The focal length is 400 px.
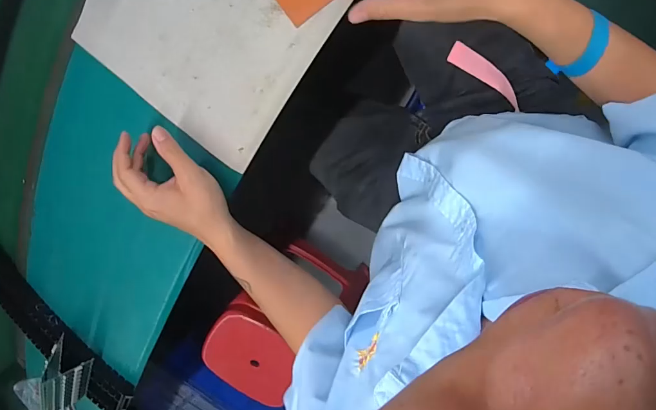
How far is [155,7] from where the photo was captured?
14.79 inches

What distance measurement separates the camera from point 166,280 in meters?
0.49

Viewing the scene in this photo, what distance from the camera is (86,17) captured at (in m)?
0.40

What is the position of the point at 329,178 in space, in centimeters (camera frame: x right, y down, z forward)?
(0.2, -4.3, 63.3)

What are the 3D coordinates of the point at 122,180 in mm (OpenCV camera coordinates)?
(-210, -20, 366)

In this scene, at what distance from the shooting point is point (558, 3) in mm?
251

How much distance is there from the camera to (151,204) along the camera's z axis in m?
0.37

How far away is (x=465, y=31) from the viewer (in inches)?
18.54

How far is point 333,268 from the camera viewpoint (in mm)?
1151

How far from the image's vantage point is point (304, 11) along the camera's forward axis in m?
0.34

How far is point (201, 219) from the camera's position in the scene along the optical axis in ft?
1.28

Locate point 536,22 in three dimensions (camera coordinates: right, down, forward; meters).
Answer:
(0.168, -0.146, 0.263)
